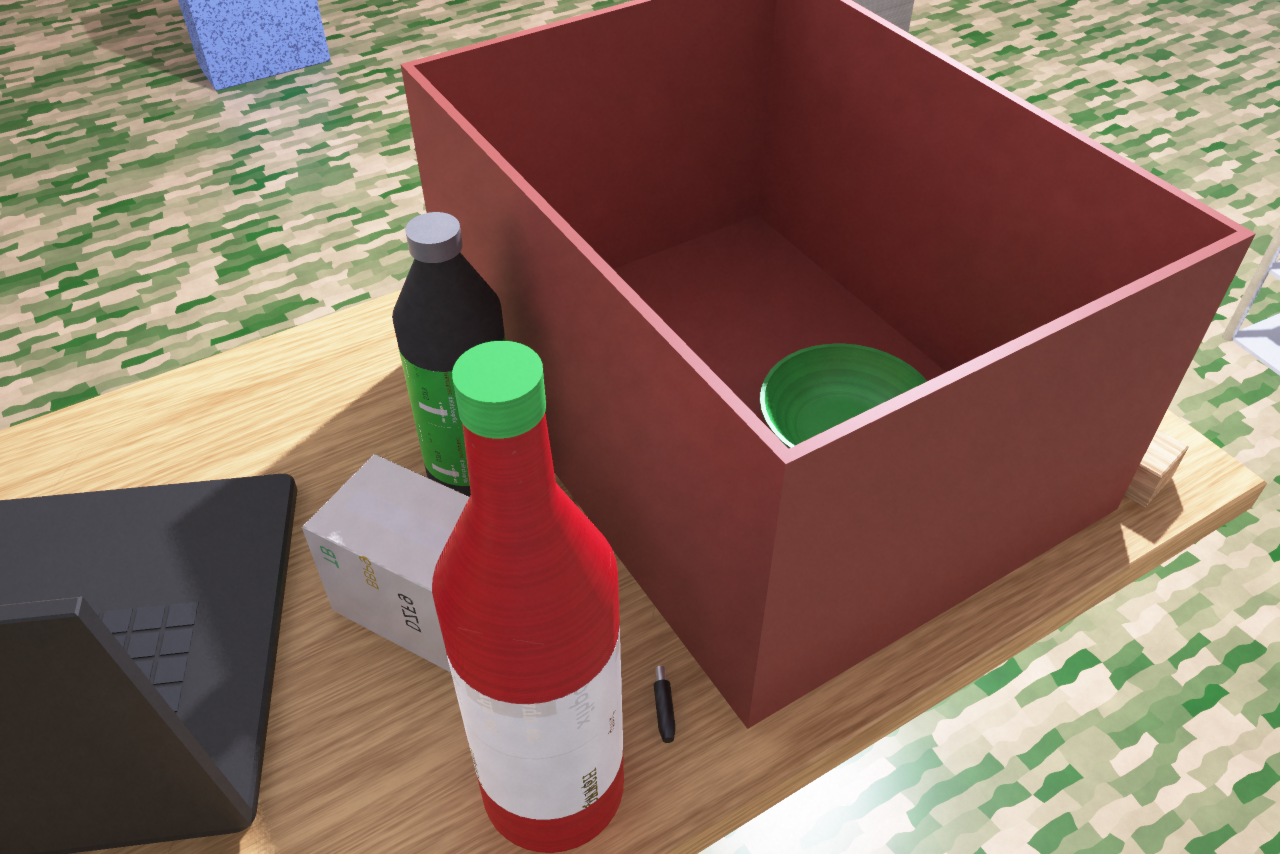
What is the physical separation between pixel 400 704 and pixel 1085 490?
42.5 cm

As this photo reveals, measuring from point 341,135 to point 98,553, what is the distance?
1.97m

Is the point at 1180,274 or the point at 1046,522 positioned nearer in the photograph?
the point at 1180,274

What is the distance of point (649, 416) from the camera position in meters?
0.54

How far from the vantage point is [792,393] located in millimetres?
755

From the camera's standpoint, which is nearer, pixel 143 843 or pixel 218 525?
pixel 143 843

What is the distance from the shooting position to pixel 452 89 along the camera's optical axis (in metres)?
0.69

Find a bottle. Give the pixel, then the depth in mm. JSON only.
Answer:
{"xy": [438, 335], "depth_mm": 605}

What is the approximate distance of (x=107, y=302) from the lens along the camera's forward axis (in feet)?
6.64

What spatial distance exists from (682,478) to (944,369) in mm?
335

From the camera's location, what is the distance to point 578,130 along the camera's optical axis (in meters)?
0.77

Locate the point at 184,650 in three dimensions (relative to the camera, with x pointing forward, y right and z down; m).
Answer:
(0.610, -0.263, 0.129)

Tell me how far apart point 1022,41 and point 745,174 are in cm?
222.4

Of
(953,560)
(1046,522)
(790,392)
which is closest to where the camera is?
(953,560)

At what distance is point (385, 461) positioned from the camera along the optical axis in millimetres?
618

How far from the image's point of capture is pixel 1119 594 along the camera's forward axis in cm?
155.0

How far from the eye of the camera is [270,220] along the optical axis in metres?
2.21

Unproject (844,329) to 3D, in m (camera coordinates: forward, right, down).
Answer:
(0.821, 0.158, -0.076)
